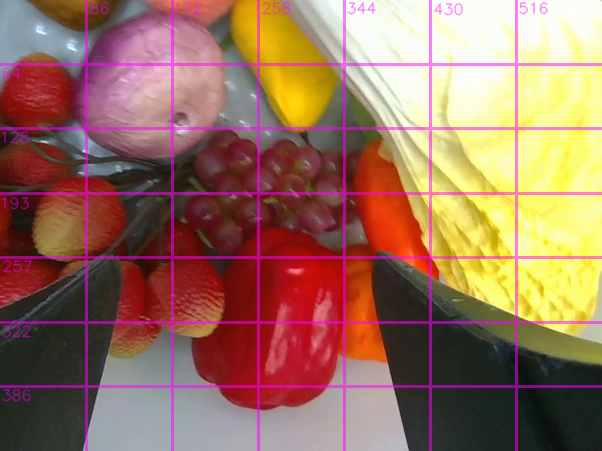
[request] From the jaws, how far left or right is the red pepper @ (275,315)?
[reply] Right: 0.5 in.
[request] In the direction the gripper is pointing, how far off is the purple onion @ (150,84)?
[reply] Approx. 3.1 in.
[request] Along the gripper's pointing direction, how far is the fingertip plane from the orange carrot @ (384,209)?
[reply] Approx. 2.6 in.
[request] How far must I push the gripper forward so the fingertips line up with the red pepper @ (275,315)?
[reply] Approx. 0.4 in.
